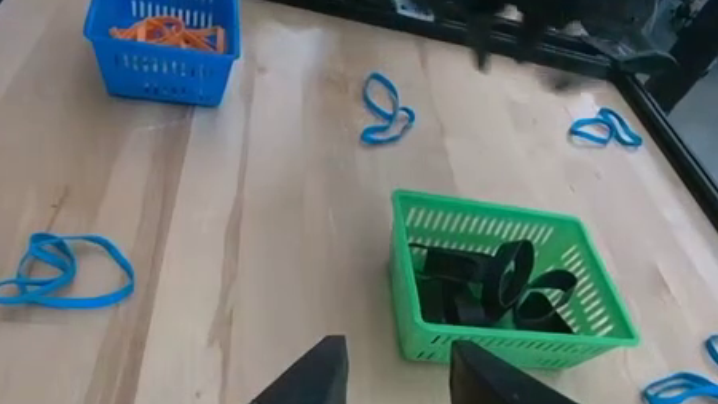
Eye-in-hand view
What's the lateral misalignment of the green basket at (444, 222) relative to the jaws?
Right 5.3 centimetres
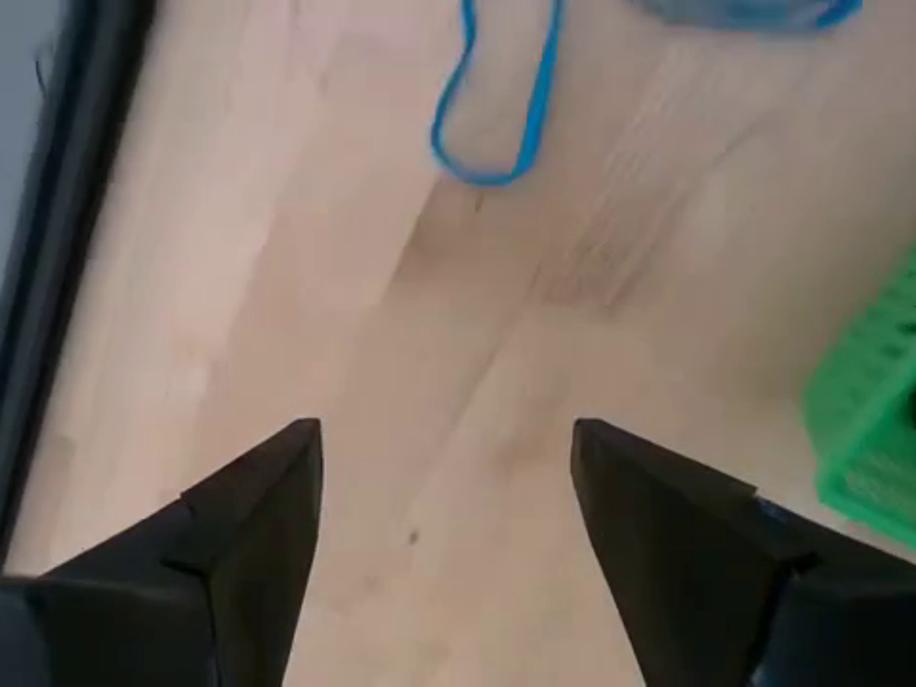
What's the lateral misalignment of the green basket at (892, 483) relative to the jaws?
Right 14.1 centimetres
